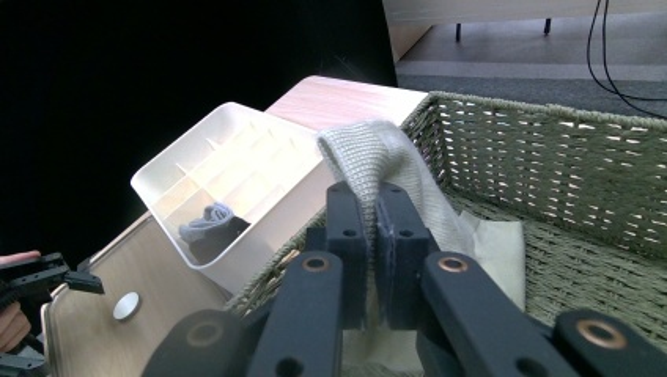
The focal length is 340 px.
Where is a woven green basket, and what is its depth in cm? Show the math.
Location: (582, 148)
Endpoints: (527, 302), (551, 105)
Size in pixels = √((551 − 527)² + (302 − 105)²) = 198 px
Physical size ≈ 14.8 cm
Depth = focal length × physical size ÷ size in pixels = 340 × 14.8 ÷ 198 = 25.4 cm
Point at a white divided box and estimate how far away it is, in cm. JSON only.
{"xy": [227, 178], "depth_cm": 48.5}
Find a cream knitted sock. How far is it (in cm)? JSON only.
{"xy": [392, 168], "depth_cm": 13.3}
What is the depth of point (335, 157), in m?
0.123
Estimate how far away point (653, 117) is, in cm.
107.6
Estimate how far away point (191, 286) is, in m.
0.412
